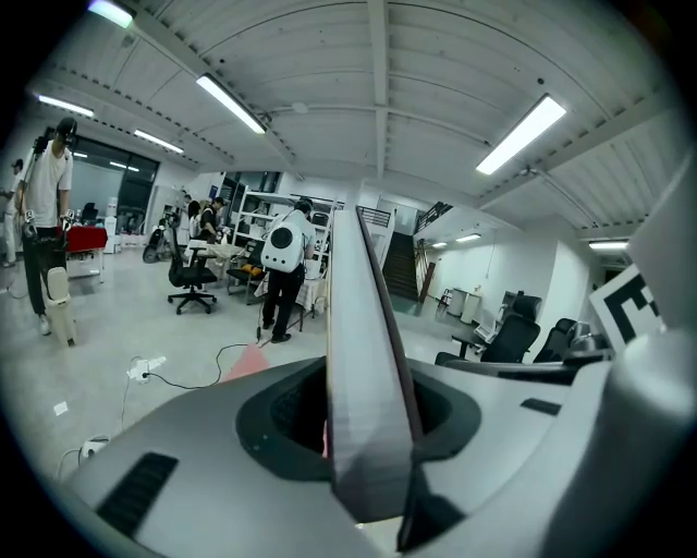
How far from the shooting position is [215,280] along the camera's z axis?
1.719m

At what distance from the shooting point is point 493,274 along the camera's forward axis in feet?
10.806

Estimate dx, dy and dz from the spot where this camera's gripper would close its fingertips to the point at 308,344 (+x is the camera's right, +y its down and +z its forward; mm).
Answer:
(-494, 711, 1660)

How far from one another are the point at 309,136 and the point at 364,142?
92.6 cm

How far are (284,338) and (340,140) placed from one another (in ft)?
9.905

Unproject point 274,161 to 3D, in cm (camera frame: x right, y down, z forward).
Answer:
(-174.0, -265.2, 309.6)

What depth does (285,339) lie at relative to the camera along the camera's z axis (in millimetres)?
1696

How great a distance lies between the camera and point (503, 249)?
10.138ft

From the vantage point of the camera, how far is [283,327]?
1.679 meters

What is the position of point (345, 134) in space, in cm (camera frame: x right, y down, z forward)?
(-8.6, -220.4, 205.3)

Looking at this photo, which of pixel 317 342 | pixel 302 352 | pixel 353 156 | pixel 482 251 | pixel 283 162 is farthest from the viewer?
pixel 482 251

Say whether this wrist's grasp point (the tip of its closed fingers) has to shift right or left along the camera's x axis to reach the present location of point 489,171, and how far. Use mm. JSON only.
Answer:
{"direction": "right", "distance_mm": 1605}

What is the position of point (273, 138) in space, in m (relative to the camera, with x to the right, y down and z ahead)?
(-1.341, -2.412, 2.189)

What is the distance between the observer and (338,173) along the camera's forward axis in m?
2.927

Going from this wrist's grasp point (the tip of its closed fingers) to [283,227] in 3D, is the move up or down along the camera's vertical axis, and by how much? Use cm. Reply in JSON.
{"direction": "up", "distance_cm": 51.6}

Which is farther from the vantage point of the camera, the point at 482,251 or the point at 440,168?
the point at 482,251

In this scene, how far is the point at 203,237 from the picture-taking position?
7.094 feet

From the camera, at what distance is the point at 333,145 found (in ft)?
7.874

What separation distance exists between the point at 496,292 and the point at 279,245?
4.393 m

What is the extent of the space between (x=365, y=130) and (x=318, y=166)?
141.2 centimetres

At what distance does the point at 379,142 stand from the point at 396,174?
1025mm

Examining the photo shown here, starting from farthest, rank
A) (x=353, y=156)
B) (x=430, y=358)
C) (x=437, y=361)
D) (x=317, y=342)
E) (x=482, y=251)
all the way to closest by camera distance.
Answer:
(x=482, y=251) → (x=353, y=156) → (x=430, y=358) → (x=317, y=342) → (x=437, y=361)

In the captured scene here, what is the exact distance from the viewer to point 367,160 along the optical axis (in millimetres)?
2681

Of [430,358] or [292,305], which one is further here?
[430,358]

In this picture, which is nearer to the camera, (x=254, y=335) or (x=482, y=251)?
(x=254, y=335)

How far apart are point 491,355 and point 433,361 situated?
1125 mm

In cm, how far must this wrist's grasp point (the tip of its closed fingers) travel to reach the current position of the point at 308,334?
208.7
